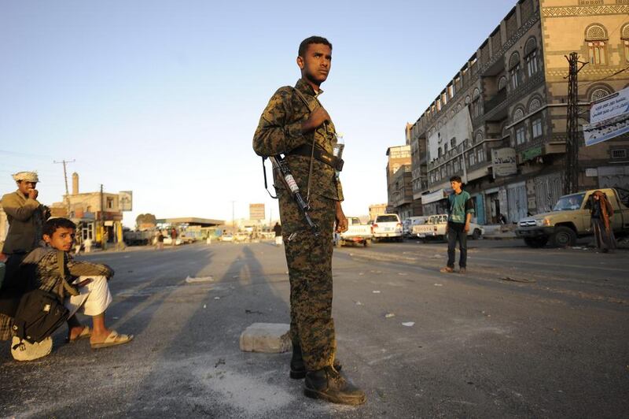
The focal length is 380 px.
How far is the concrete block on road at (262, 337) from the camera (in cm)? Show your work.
Edge pixels: (239, 338), (290, 338)
Real size: about 39.0 cm
Size in the image = 290 - 239 = 51 px
Distance from the camera = focal length * real size / size in the image = 380 * 39.0 / 51 = 290.6 cm
